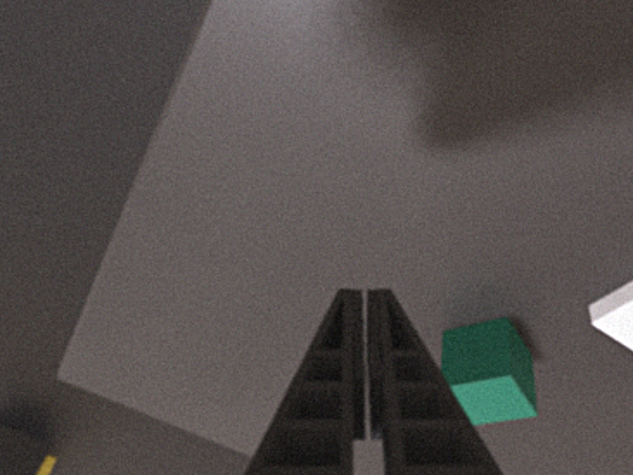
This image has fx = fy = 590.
Depth reading at the cube at (490, 372)?
0.245 meters
Which is nearer to the camera, would you say: the point at (438, 303) or the point at (244, 111)?
The point at (244, 111)
Calculate the distance from the cube at (490, 372) to the point at (628, 256).
0.072 meters
What's the camera's distance to the point at (173, 272)?
0.284 meters
